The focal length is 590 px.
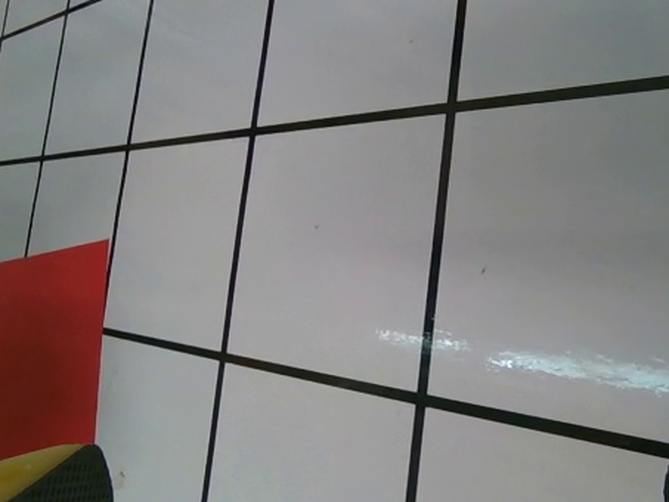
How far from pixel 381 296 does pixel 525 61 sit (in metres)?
0.092

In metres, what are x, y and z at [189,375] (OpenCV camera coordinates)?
(-0.065, 0.056, 0.267)

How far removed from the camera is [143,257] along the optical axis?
30.2 cm

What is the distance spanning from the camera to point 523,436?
0.552ft

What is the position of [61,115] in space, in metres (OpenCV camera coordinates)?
(-0.174, -0.086, 0.384)

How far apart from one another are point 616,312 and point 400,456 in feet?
0.278

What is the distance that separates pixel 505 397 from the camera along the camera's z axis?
6.81 inches

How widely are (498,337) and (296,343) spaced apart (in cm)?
8.4

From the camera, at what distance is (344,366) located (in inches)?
8.39

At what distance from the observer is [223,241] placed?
0.266m

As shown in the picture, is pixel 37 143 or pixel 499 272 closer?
pixel 499 272

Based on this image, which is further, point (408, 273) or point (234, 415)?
point (234, 415)

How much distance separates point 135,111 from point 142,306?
110mm

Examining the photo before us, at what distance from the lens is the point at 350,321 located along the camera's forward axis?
0.214m

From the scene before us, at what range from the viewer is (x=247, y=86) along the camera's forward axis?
0.271 meters

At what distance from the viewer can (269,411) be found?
0.765 ft

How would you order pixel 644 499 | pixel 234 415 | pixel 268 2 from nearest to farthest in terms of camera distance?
pixel 644 499 → pixel 234 415 → pixel 268 2

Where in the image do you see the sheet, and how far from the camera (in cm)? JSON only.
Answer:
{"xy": [28, 355], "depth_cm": 36.4}
